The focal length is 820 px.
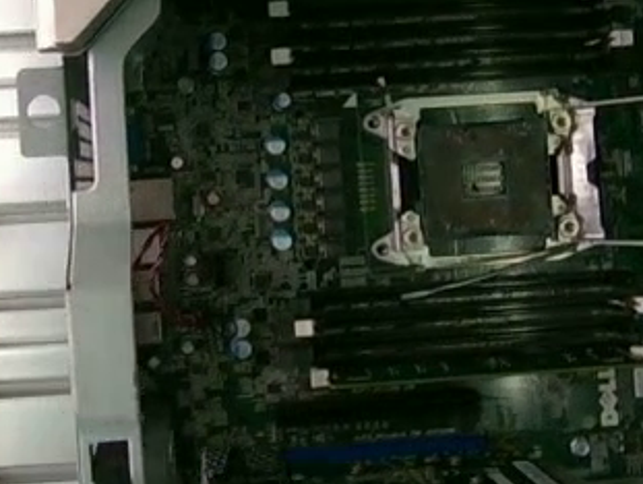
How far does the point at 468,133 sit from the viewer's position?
371 mm

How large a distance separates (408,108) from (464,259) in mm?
71

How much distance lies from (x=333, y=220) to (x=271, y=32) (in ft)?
0.280

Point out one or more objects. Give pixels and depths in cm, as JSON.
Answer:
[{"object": "socket", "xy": [484, 180], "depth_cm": 37.4}]

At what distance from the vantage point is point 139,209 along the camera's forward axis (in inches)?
12.65

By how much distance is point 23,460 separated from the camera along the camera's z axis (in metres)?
0.369

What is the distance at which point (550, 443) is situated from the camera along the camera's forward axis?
39.1 cm

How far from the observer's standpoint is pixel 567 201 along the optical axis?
0.379 meters

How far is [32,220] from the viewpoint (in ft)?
1.189

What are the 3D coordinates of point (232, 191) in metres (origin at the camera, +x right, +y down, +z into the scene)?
(-0.039, -0.022, 0.357)

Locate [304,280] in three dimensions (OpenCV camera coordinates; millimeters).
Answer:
(-8, 16, 366)

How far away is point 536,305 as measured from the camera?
38.2 cm

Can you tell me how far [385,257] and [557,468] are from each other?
10.7 cm

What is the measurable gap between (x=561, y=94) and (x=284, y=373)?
0.173m

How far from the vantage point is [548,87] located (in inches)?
14.81
